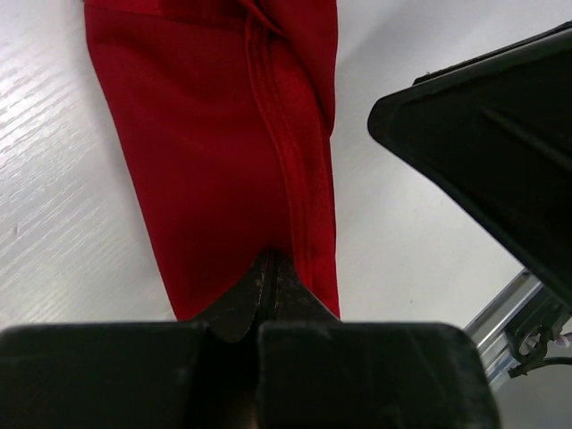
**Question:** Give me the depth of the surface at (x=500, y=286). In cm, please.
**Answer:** I'd say 30 centimeters.

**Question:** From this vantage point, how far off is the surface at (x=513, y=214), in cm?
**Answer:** It's 9 centimeters away.

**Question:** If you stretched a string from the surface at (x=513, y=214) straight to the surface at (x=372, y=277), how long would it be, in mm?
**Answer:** They're about 134 millimeters apart.

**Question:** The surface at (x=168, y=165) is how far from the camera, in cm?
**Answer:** Roughly 13 centimeters from the viewpoint.

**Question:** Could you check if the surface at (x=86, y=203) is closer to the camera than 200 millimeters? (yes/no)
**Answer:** yes

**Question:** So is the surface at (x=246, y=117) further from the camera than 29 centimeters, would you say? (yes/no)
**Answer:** no

